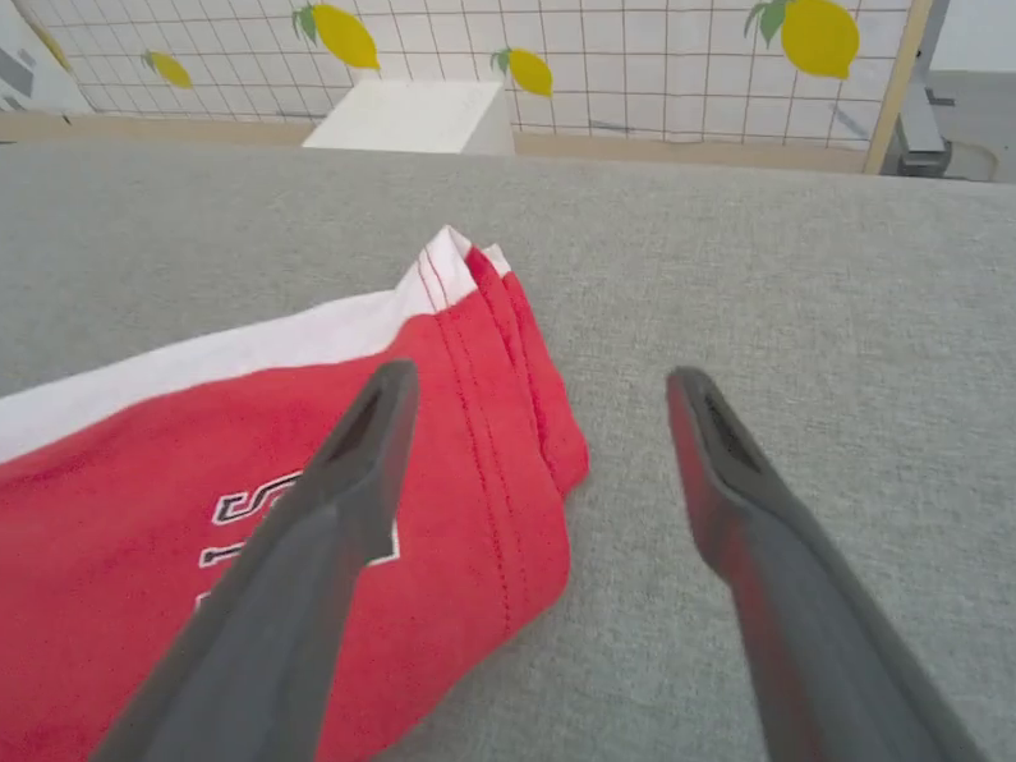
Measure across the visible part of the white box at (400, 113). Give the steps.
Actual size ≈ 23.9 cm
Edge pixels: (330, 111), (507, 118)
Size in the image = √((507 − 330)² + (118 − 111)²) = 177 px
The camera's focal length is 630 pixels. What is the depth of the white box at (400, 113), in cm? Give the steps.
Depth = focal length × actual size / size in the image = 630 × 23.9 / 177 = 85.1 cm
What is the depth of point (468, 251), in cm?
23.2
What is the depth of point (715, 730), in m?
0.140
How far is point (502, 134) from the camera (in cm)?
84.9
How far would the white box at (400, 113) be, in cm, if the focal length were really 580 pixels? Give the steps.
Depth = focal length × actual size / size in the image = 580 × 23.9 / 177 = 78.3 cm
